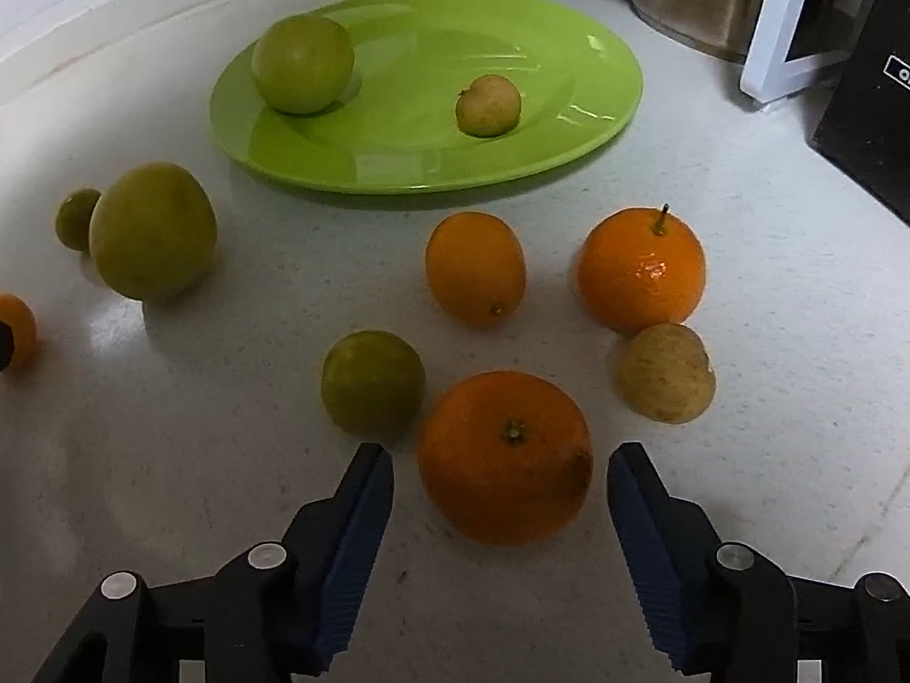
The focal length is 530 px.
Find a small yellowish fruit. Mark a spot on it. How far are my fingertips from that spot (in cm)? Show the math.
Where the fingertips would meet: pixel (504, 458), depth ≈ 12.9 cm
Small yellowish fruit: pixel (487, 105), depth ≈ 20.9 cm
Ahead = object depth − fingertip depth = 20.9 − 12.9 = 8.0 cm
Right of the fingertips ≈ -0.6 cm
Down from the fingertips ≈ -12.2 cm
Total distance = √(ahead² + right² + down²) = √(8.0² + (-0.6)² + (-12.2)²) = 14.6 cm
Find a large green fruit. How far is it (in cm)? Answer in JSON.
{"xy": [302, 63], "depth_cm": 20.6}
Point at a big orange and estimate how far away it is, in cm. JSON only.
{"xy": [504, 455], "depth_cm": 11.0}
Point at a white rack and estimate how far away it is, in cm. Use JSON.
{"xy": [792, 3], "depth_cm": 20.1}
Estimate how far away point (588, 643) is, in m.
0.12
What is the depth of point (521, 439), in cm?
11.2
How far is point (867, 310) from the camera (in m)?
0.18
